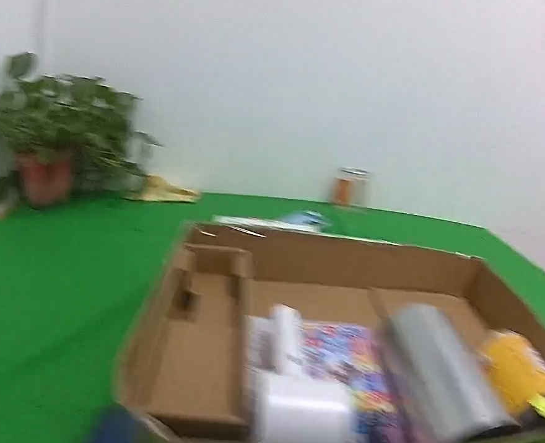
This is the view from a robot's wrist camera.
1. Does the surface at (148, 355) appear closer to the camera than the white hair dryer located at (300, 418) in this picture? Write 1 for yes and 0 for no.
0
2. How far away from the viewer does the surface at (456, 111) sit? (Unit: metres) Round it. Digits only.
1.09
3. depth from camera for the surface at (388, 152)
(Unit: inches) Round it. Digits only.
45
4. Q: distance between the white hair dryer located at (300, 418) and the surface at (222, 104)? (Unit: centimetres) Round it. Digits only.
106
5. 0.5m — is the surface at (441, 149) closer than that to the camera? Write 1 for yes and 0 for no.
0
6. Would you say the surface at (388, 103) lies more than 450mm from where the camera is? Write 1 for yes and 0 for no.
1
